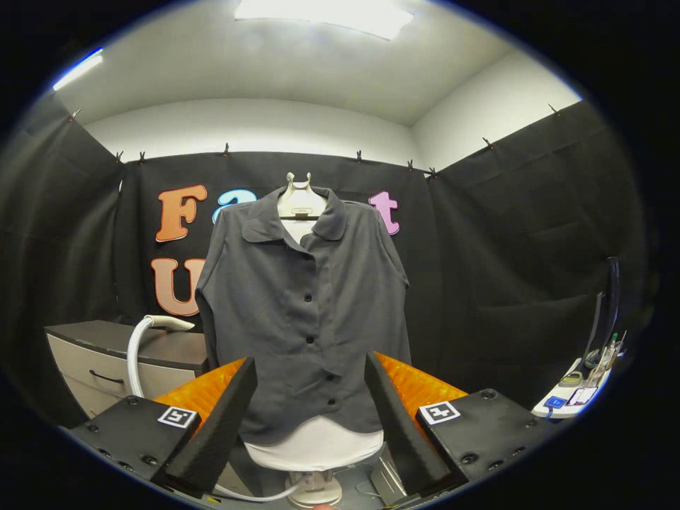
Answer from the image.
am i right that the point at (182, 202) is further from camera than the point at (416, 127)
no
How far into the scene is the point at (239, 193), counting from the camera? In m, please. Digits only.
1.17
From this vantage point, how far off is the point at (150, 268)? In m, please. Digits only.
0.95
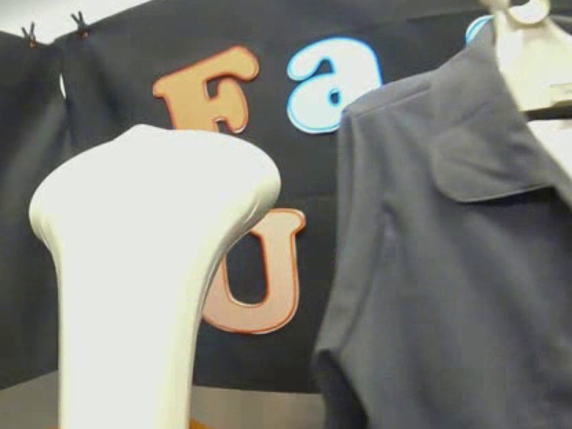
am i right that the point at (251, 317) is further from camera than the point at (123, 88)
no
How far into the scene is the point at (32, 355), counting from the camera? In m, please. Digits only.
0.93
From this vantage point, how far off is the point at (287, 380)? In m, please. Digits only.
1.05
